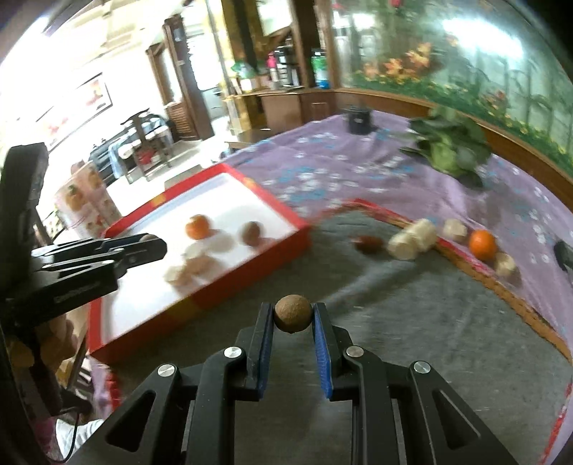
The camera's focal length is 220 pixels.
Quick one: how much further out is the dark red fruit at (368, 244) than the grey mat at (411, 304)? 37 millimetres
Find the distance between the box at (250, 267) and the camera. 188 millimetres
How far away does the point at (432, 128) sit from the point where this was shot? 253 millimetres
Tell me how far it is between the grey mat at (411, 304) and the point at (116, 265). 223 millimetres
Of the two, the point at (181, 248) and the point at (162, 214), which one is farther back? the point at (162, 214)
